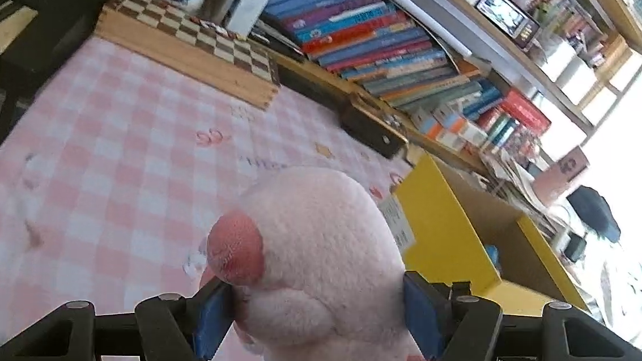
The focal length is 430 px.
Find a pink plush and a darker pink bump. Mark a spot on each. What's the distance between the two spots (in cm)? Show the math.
Pink plush: pixel (326, 255), depth: about 12.5 cm
Darker pink bump: pixel (236, 251), depth: about 11.8 cm
Gap in the image plane: about 2.6 cm
Depth gap = 12.5 - 11.8 = 0.7 cm
Straight-line distance = sqrt(gap in the image plane^2 + depth gap^2) = sqrt(2.6^2 + 0.7^2) = 2.7 cm
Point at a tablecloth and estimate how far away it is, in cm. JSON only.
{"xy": [105, 153], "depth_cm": 35.9}
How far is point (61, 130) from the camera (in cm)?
34.4
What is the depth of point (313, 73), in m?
0.787
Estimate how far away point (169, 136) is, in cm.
43.9
